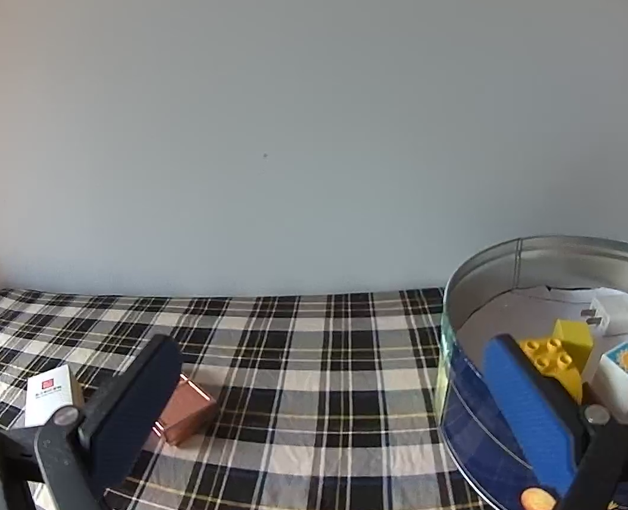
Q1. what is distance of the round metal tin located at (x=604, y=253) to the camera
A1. Approximately 10.3 inches

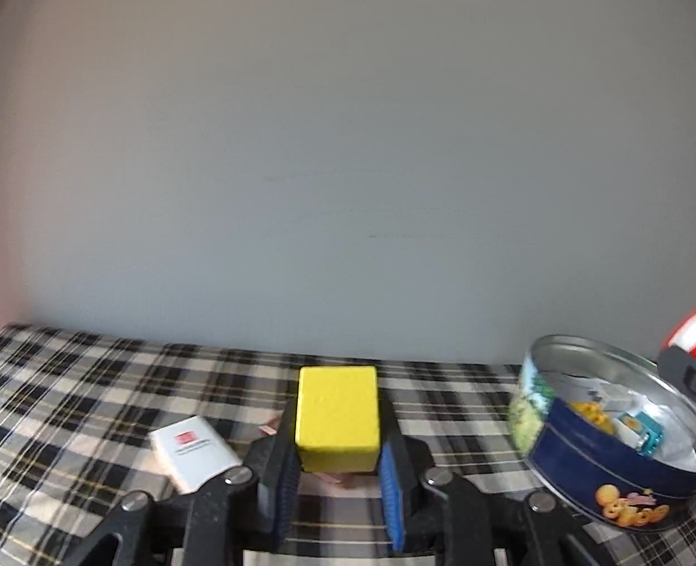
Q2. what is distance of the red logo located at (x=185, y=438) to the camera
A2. Approximately 7.6 inches

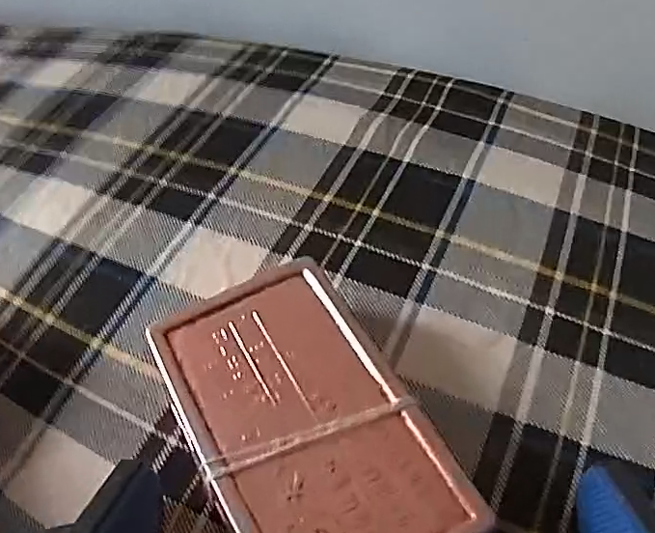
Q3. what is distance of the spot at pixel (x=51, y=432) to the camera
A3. Approximately 4.8 inches

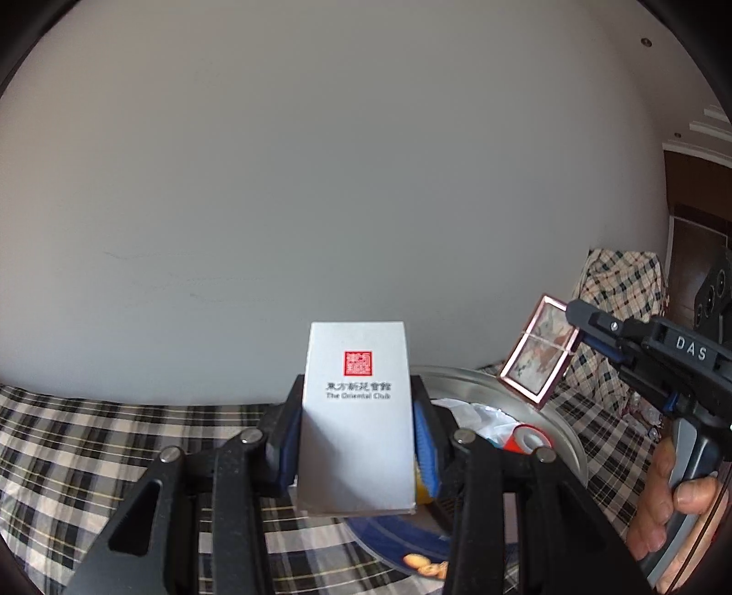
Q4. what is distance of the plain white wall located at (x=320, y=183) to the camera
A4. Approximately 11.5 inches

